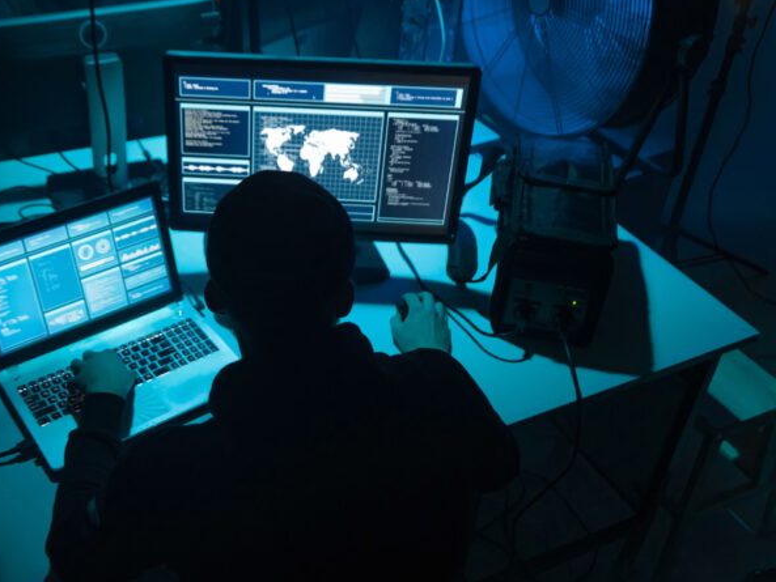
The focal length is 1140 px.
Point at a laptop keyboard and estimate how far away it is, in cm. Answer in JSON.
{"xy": [131, 353], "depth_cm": 189.9}
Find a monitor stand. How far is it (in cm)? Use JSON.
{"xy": [97, 136], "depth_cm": 228.6}
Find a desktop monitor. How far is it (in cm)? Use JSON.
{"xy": [325, 136], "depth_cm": 196.9}
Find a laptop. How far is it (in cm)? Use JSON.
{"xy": [90, 310], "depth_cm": 192.5}
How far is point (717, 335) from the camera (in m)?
1.981
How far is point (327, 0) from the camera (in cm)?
256.1
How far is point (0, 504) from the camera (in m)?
1.708
